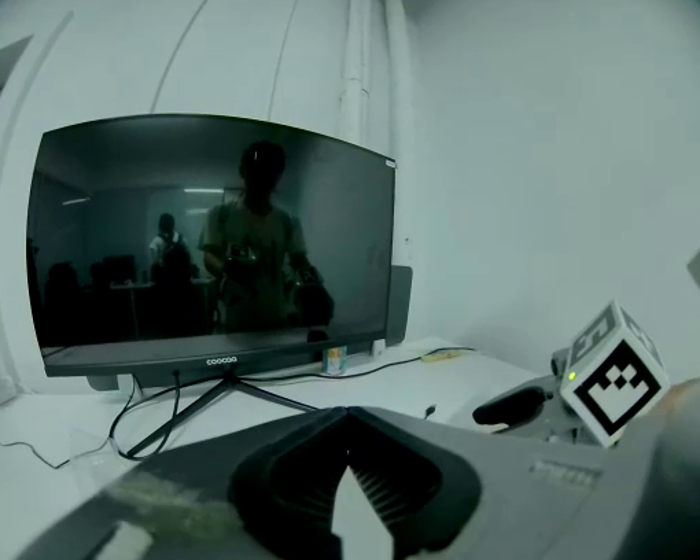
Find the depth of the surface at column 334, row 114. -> 55.2 cm.
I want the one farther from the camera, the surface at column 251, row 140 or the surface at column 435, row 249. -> The surface at column 435, row 249.
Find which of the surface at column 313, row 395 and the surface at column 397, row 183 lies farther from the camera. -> The surface at column 397, row 183.
